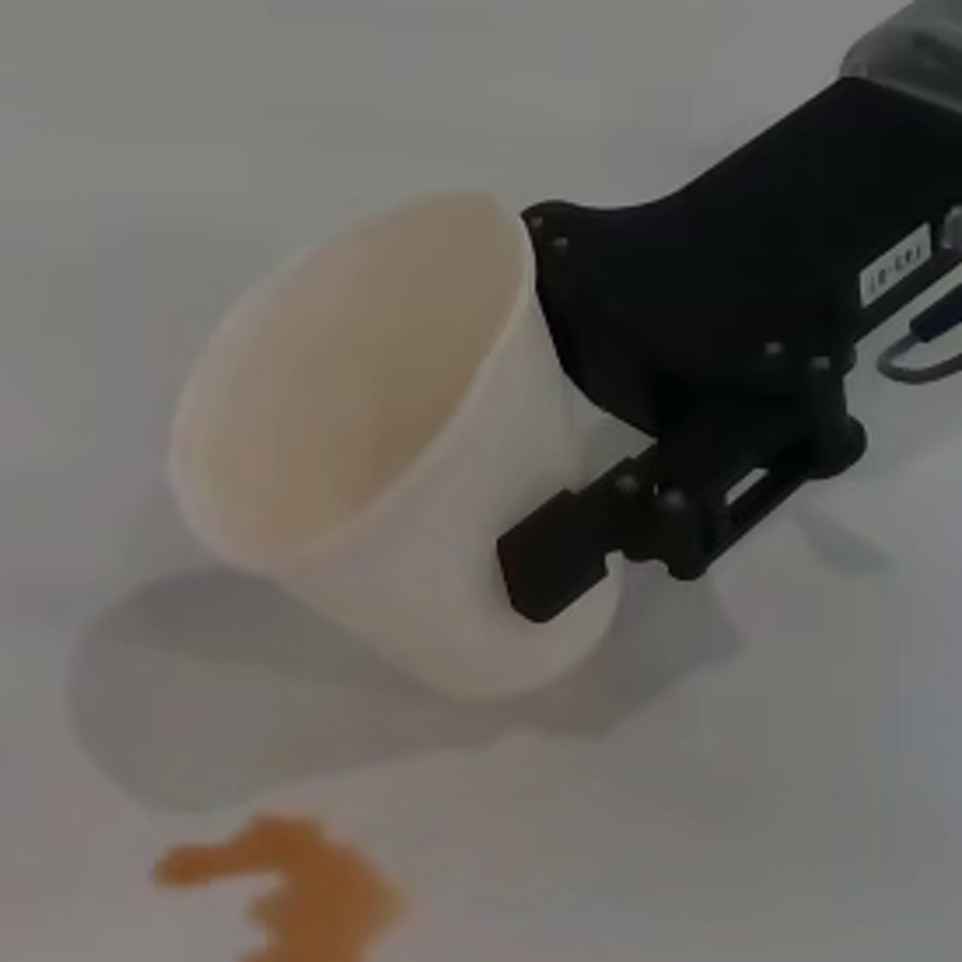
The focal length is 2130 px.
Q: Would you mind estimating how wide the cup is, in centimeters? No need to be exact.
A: approx. 7 cm
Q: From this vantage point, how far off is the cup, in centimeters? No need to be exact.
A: approx. 43 cm
